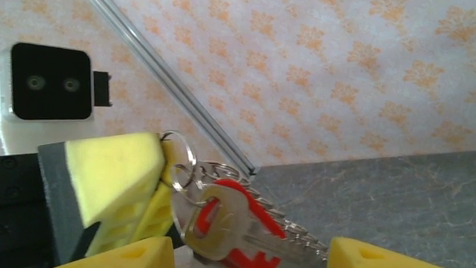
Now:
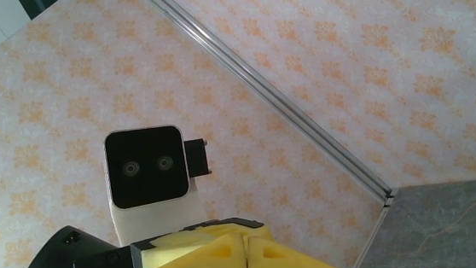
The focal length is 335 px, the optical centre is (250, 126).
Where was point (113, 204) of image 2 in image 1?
moved
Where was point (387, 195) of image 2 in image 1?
[250, 173]
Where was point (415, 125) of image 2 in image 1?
[282, 111]
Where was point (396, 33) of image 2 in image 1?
[279, 25]
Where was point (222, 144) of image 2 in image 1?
hidden
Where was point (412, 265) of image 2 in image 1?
hidden
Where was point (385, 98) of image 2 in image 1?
[261, 82]
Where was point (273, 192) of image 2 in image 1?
hidden
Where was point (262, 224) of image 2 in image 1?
moved
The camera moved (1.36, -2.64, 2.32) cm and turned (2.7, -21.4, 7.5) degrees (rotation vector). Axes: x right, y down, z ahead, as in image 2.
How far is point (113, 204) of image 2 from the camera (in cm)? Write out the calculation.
Same point in image 1: it moved, so can't triangulate
Depth ≈ 17.2 cm
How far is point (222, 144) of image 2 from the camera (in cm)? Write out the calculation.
Same point in image 1: hidden, so can't triangulate
Depth ≈ 81.5 cm
